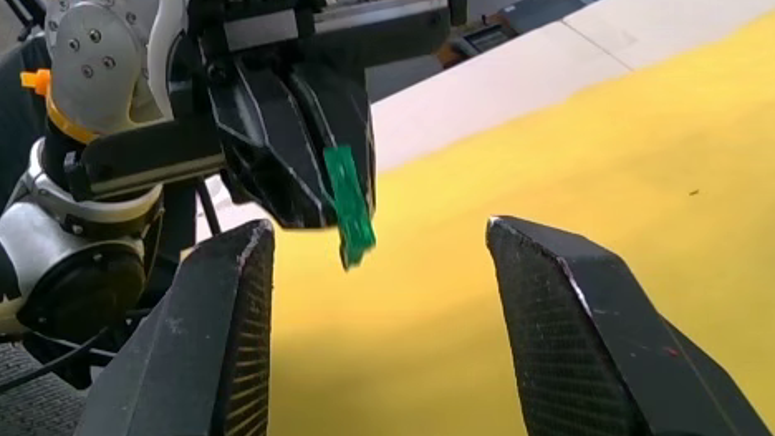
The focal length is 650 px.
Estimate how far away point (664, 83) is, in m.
0.463
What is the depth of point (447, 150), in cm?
49.4
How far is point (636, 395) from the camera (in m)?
0.060
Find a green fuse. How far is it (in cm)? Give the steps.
Pixel: (351, 211)
Edge pixels: (340, 146), (360, 260)
Span in pixels = √((360 - 340)² + (260 - 146)²) = 116 px
Real span ≈ 2.2 cm
Distance from the camera = focal length · real span / span in pixels = 650 · 2.2 / 116 = 12.3 cm
